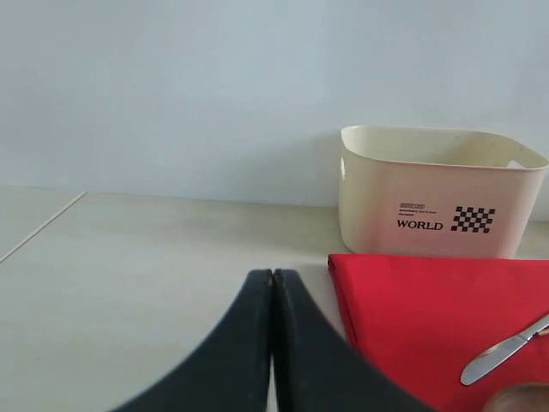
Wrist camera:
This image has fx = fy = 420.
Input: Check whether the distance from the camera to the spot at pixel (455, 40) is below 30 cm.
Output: Nope
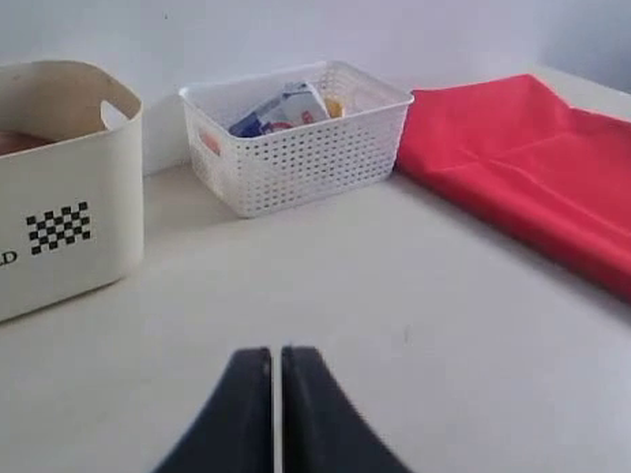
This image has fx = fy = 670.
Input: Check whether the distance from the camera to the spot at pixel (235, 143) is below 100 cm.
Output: Yep
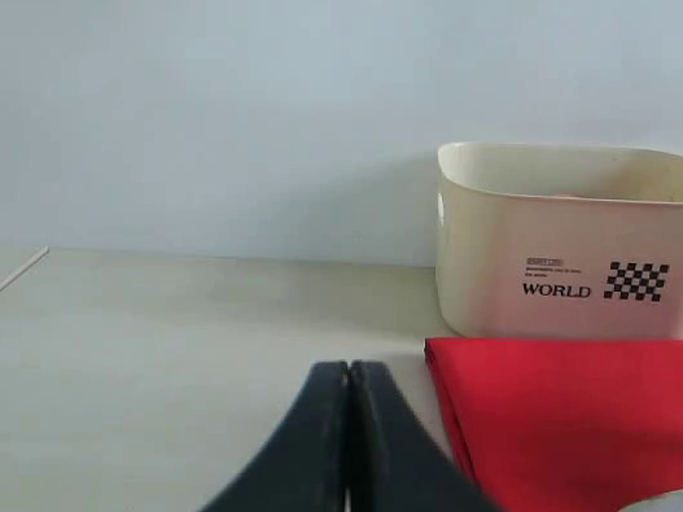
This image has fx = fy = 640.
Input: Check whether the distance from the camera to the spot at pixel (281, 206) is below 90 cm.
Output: Yep
